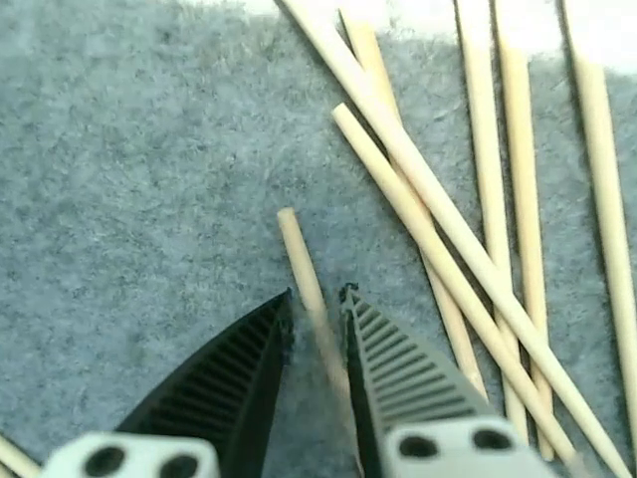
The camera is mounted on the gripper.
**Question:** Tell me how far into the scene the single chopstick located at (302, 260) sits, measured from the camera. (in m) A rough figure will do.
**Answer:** 0.13

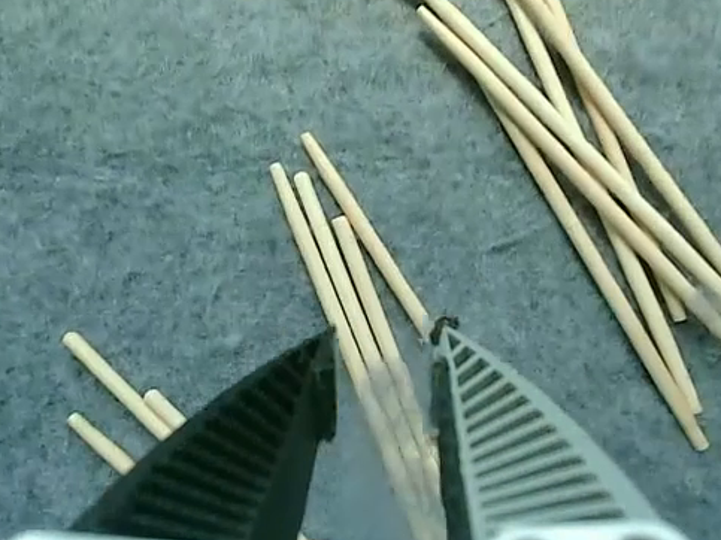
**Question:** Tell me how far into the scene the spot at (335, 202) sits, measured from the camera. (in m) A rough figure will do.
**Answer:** 0.23

